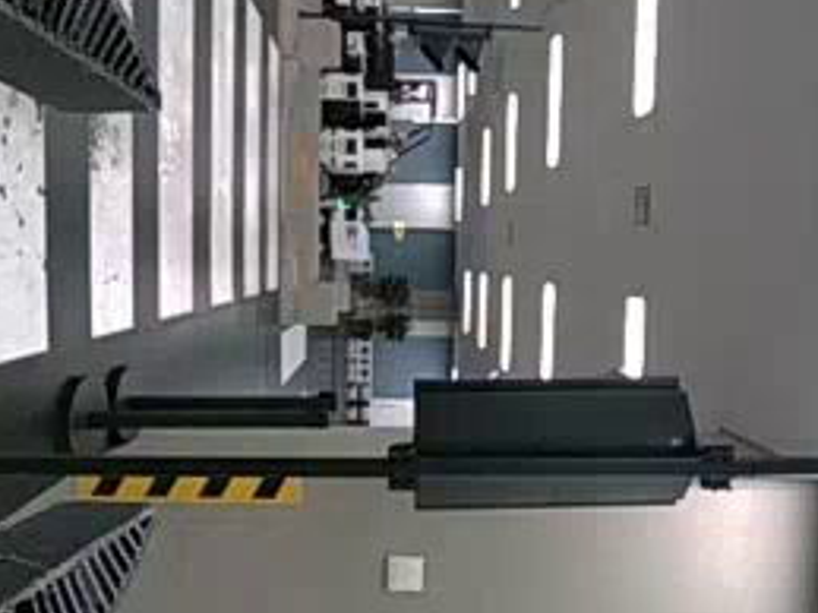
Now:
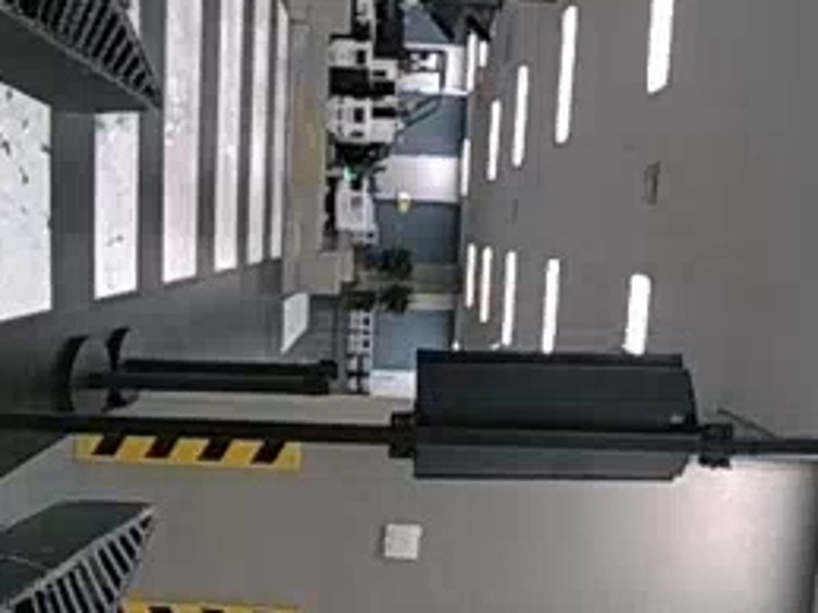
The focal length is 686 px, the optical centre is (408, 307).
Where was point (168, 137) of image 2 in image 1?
[163, 175]
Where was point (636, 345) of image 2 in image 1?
[634, 369]
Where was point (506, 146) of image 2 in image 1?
[499, 172]
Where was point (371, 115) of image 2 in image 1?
[363, 146]
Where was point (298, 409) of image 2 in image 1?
[297, 442]
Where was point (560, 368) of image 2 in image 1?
[558, 393]
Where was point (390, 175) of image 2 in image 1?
[384, 204]
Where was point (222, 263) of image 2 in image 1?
[219, 298]
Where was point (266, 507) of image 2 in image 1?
[268, 543]
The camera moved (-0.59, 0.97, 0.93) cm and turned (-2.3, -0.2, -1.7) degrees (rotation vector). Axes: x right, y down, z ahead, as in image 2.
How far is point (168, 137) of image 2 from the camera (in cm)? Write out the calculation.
Same point in image 1: (163, 175)
Lens distortion: small
With the camera's turn undone = (163, 175) rotated by (2.3, 0.2, 1.7) degrees = (168, 139)
Parallax in y = 139 - 137 = 2 px, too small to triangulate
Estimated depth ~ 324.9 cm
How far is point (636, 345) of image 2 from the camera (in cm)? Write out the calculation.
Same point in image 1: (634, 369)
Lens distortion: small
With the camera's turn undone = (634, 369) rotated by (2.3, 0.2, 1.7) degrees = (634, 348)
Parallax in y = 348 - 345 = 3 px, too small to triangulate
Estimated depth ~ 449.2 cm
